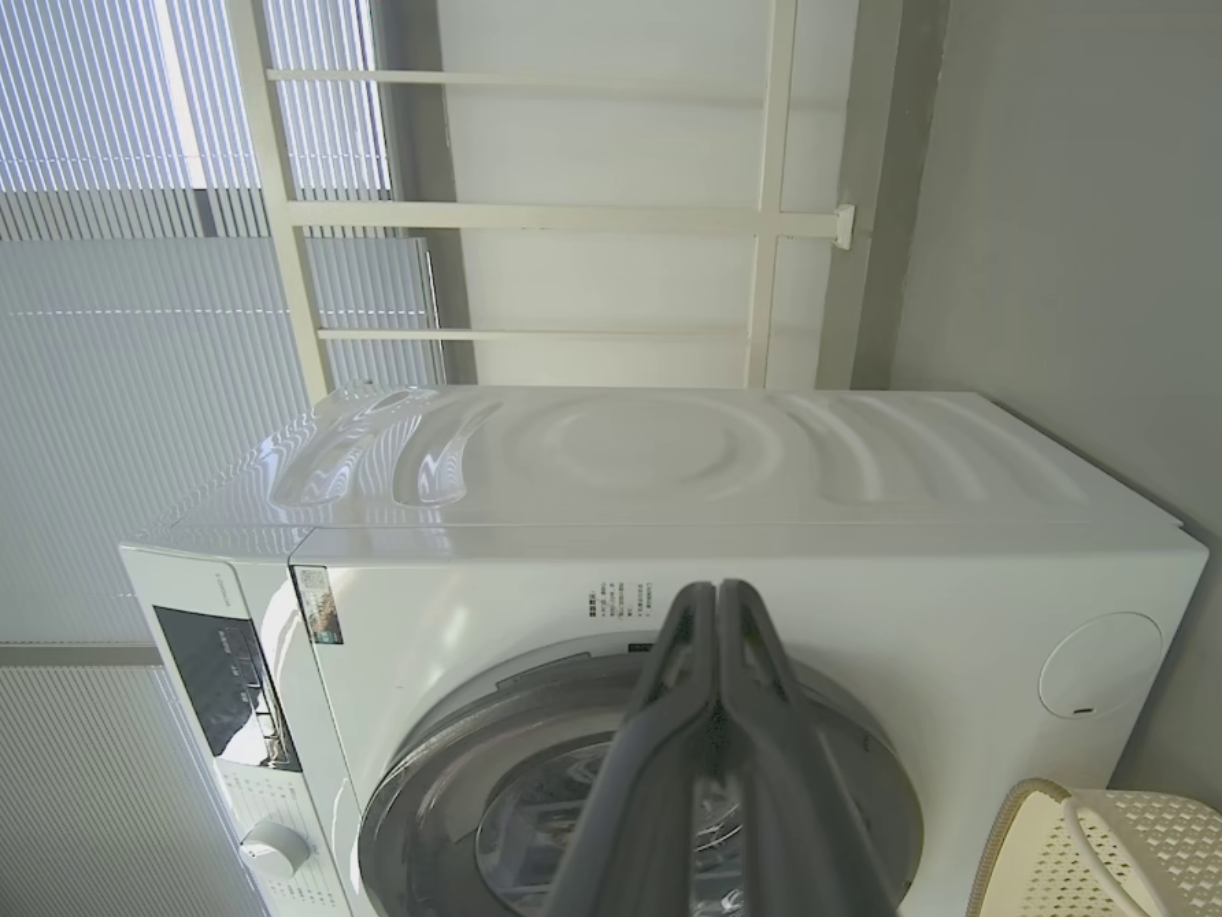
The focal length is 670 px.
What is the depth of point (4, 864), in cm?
158.6
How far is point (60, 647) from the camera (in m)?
1.324
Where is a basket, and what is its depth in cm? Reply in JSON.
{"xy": [1199, 916], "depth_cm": 38.1}
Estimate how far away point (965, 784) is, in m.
0.604
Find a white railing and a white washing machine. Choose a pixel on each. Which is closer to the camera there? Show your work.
White railing: pixel (297, 214), depth ~ 100.3 cm
White washing machine: pixel (414, 580), depth ~ 46.1 cm
Comparison: 46.1 < 100.3
Closer: white washing machine
